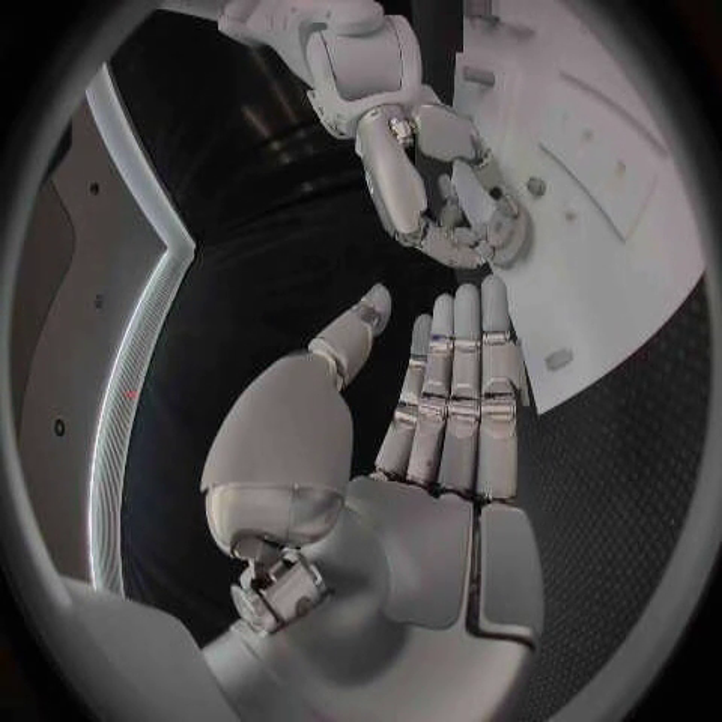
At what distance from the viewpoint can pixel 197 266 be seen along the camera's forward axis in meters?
1.208

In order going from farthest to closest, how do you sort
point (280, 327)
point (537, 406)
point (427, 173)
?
point (280, 327) → point (427, 173) → point (537, 406)

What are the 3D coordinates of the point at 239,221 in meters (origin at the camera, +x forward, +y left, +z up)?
(1.249, 0.947, 0.855)

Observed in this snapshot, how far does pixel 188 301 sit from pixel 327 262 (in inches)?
39.26

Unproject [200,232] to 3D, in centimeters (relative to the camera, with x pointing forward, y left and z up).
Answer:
(119.3, 130.3, 82.9)

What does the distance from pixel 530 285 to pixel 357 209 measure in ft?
3.870

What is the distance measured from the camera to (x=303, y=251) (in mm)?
1017

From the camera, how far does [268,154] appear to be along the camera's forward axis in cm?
92.3

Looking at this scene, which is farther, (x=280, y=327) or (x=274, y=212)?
(x=274, y=212)

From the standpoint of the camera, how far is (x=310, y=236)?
3.495 feet

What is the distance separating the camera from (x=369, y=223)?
1.040 m

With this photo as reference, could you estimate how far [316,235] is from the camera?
1062 mm

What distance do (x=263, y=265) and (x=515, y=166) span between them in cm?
117.7

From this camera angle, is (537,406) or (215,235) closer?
(537,406)

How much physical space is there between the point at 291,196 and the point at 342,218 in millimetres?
461

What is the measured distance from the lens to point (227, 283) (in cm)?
102.7

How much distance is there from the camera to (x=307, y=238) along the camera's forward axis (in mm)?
1066

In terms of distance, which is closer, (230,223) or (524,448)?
(524,448)

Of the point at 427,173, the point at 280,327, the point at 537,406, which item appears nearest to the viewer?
the point at 537,406

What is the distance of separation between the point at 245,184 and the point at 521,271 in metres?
1.554

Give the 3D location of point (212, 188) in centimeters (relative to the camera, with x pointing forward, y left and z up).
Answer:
(97.1, 103.3, 94.7)

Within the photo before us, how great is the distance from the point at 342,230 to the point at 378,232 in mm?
206

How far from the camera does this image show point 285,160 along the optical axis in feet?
3.215
